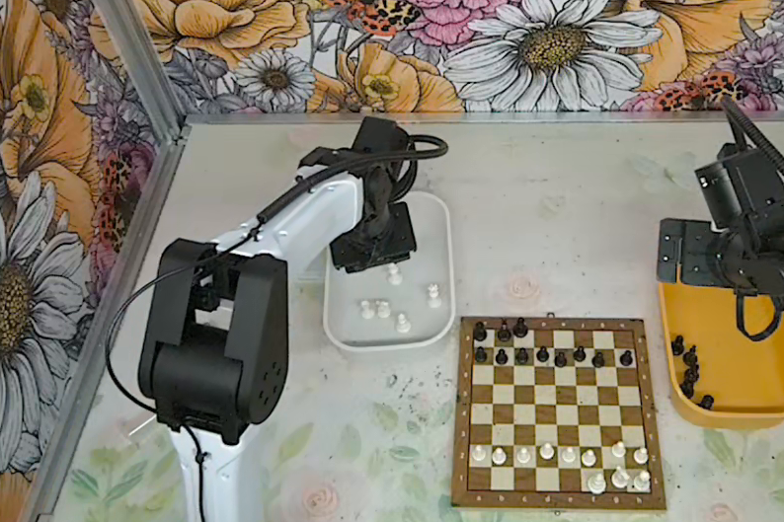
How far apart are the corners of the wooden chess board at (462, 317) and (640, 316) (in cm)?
23.2
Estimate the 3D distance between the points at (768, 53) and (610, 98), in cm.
26.2
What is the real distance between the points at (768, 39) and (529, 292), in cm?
55.7
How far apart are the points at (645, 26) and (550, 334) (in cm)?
50.3
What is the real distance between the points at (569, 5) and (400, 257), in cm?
46.9
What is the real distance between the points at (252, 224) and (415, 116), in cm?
70.9
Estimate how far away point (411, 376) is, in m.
0.945
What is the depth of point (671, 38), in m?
1.176
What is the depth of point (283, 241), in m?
0.600
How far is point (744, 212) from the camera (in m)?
0.649
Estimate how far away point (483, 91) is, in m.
1.253
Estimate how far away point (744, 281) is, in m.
0.665
